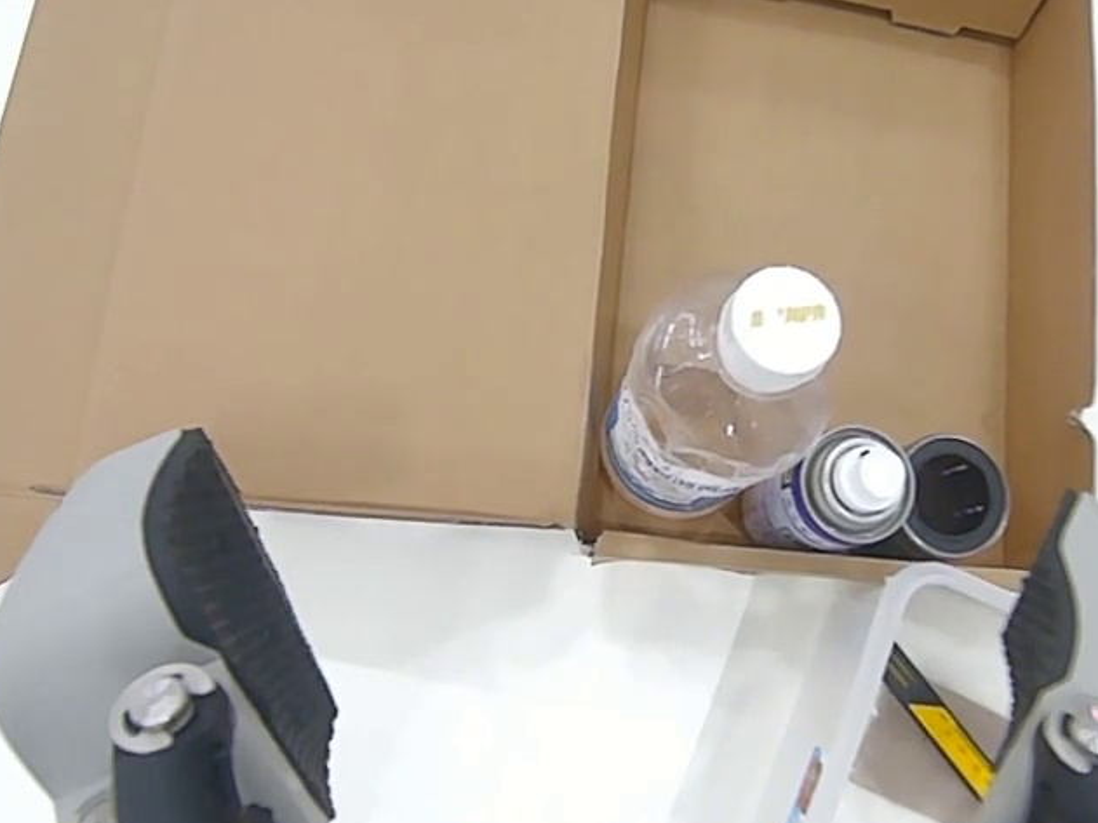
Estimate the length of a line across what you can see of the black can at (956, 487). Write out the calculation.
Actual size ≈ 5.2 cm
Edge pixels: (926, 558), (976, 444)
Size in the image = √((976 − 926)² + (558 − 444)²) = 124 px
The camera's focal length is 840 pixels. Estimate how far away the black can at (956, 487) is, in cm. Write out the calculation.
Distance from the camera = focal length × actual size / size in the image = 840 × 5.2 / 124 = 35.2 cm
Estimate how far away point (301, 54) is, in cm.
36.0
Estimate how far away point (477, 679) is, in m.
0.37
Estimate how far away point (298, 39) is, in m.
0.36
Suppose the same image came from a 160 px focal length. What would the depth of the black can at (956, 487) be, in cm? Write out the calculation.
Distance from the camera = focal length × actual size / size in the image = 160 × 5.2 / 124 = 6.7 cm
